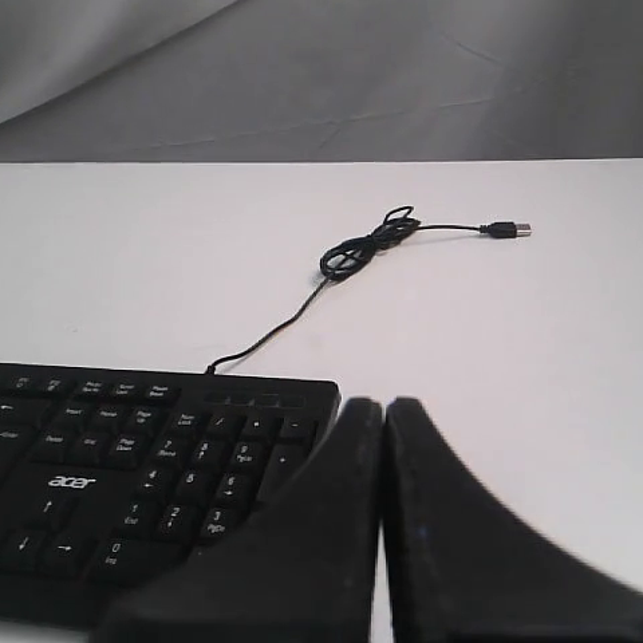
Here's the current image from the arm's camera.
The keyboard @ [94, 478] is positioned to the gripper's left.
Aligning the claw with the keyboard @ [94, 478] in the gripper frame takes 127 mm to the left and 110 mm down.
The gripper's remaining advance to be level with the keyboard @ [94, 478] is 154 mm.
